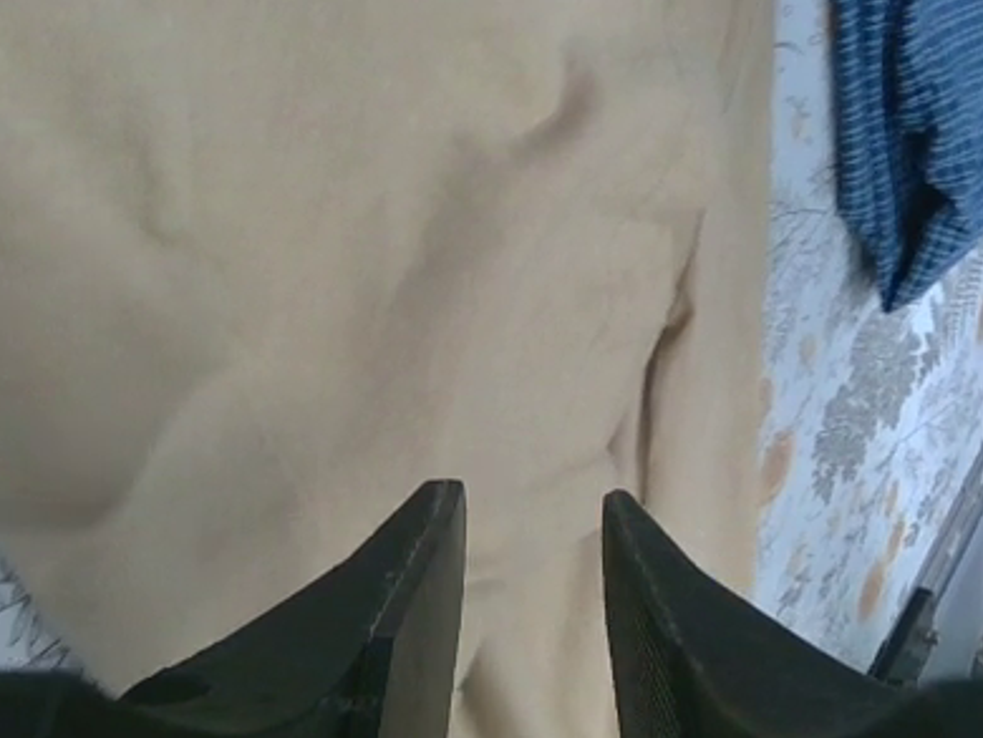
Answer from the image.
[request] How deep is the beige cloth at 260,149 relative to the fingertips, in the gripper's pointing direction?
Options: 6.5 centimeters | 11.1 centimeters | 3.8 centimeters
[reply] 6.5 centimeters
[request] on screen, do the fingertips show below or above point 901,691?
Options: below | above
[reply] above
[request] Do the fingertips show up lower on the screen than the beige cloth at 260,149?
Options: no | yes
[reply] yes
